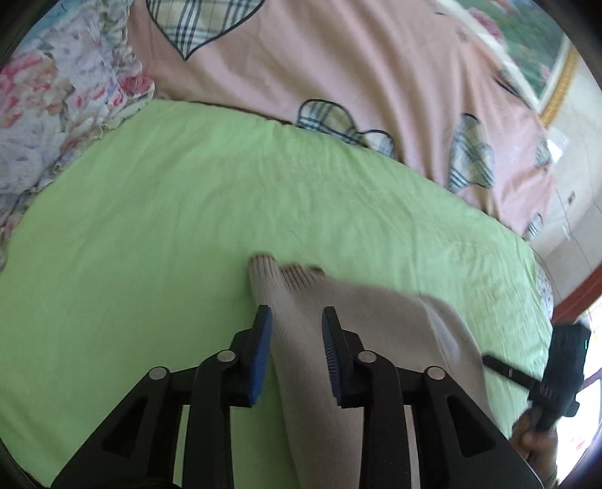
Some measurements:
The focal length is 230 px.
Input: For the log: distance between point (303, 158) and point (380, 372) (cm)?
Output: 30.2
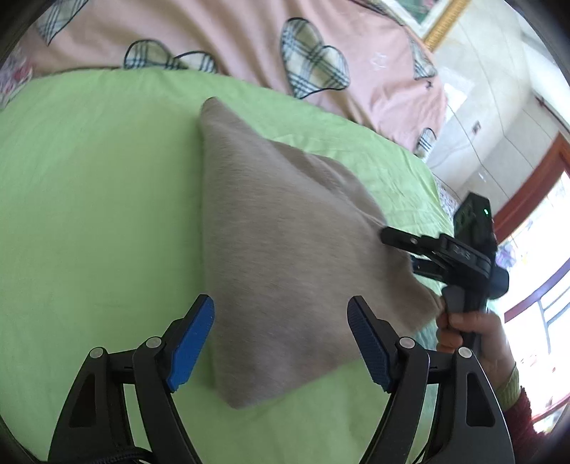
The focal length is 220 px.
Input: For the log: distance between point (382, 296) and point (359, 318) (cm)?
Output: 11.7
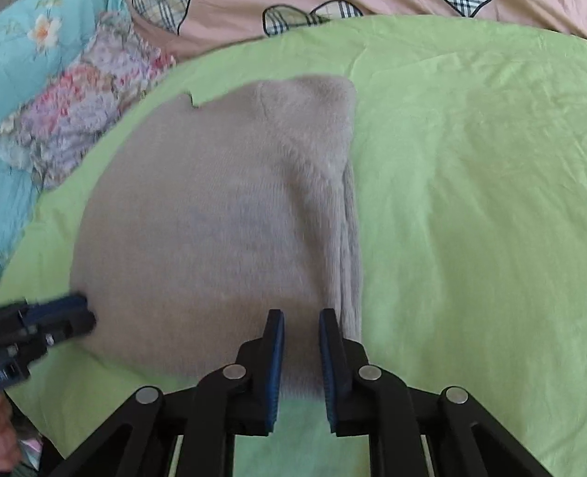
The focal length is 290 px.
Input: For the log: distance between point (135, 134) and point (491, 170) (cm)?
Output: 31.0
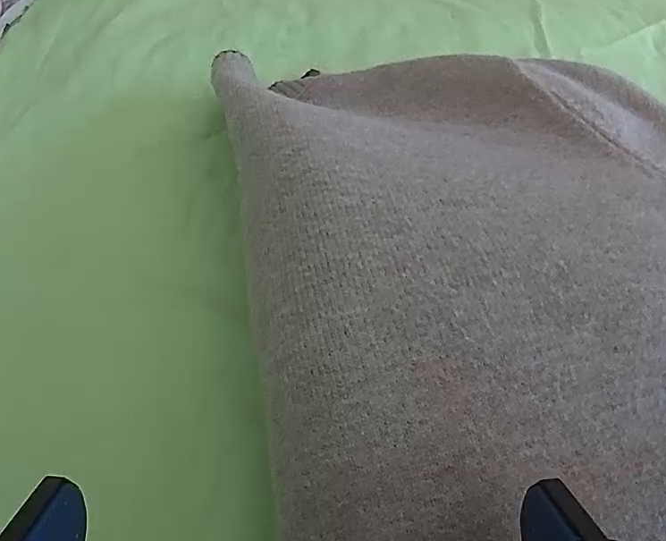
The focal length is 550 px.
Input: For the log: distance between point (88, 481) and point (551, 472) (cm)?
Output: 15.1
